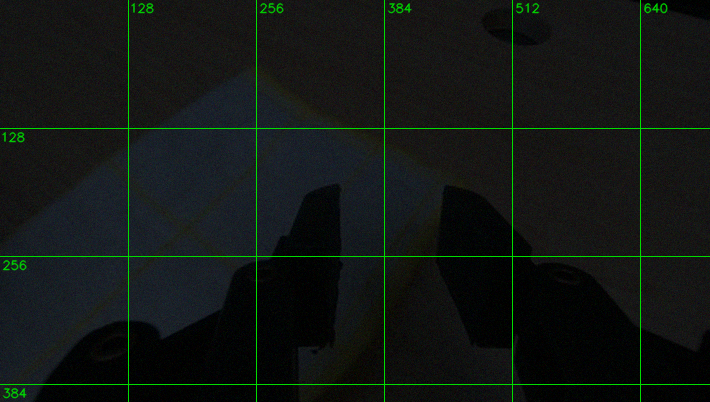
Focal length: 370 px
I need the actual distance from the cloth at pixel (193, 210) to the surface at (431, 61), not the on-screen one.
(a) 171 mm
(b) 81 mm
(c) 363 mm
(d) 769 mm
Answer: a
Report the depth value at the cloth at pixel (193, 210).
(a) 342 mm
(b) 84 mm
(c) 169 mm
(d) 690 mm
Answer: c
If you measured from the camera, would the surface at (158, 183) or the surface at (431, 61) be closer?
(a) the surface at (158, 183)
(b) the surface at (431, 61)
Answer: a
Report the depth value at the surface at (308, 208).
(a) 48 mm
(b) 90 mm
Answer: b
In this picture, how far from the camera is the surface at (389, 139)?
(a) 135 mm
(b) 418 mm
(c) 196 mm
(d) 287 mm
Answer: c
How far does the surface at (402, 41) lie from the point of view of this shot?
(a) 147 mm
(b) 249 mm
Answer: b
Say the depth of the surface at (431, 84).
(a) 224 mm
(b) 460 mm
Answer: a
